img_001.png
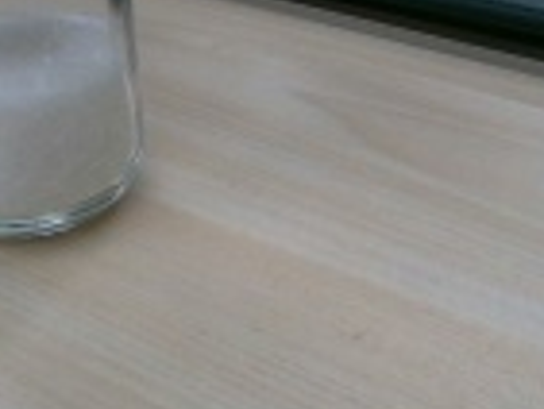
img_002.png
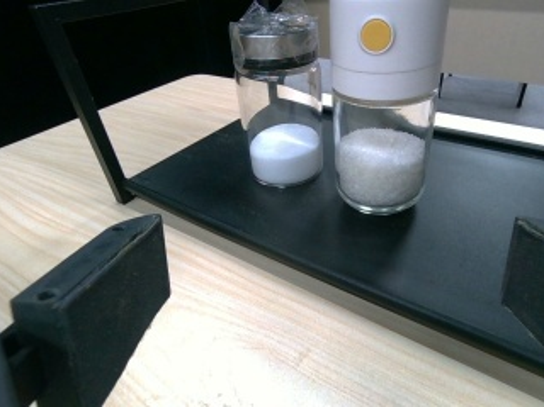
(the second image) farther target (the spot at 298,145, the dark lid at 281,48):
the spot at 298,145
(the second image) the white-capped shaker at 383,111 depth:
7.5 inches
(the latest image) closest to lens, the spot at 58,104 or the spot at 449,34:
the spot at 58,104
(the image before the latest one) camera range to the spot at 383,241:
8.1 inches
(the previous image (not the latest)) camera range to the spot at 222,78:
10.6 inches
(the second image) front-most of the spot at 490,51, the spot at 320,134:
the spot at 320,134
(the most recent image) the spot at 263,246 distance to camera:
8.7 inches
